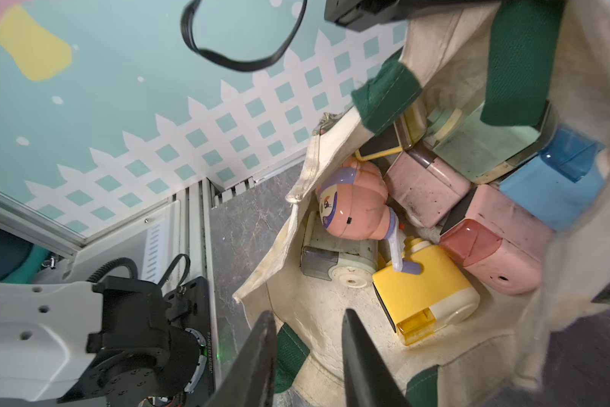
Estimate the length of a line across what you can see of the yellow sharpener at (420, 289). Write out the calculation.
True span: about 8.3 cm
Edges: (387, 315), (455, 263)
Span in the image = sqrt((455 - 387)^2 + (315 - 263)^2) = 86 px
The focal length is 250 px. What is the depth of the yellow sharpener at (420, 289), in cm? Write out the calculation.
Depth = focal length * true span / span in the image = 250 * 8.3 / 86 = 24.1 cm
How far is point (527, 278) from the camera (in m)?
0.220
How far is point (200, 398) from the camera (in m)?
0.287
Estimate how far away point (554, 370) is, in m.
0.223
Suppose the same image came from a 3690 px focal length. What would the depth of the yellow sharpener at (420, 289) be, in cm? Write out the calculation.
Depth = focal length * true span / span in the image = 3690 * 8.3 / 86 = 356.1 cm
